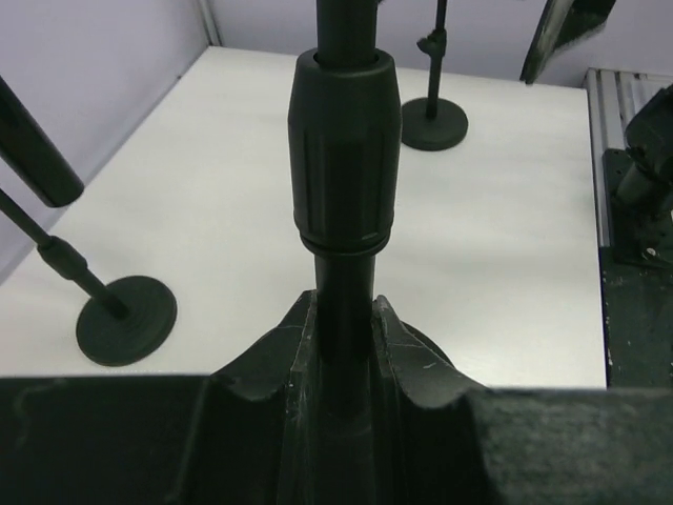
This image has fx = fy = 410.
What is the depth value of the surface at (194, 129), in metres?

0.669 metres

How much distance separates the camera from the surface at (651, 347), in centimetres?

41.7 centimetres

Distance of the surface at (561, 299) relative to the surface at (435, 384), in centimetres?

45.0 centimetres

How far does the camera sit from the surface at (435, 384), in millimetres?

72 millimetres

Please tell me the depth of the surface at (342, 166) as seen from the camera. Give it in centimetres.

8.1 centimetres

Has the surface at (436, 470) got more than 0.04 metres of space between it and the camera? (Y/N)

Y

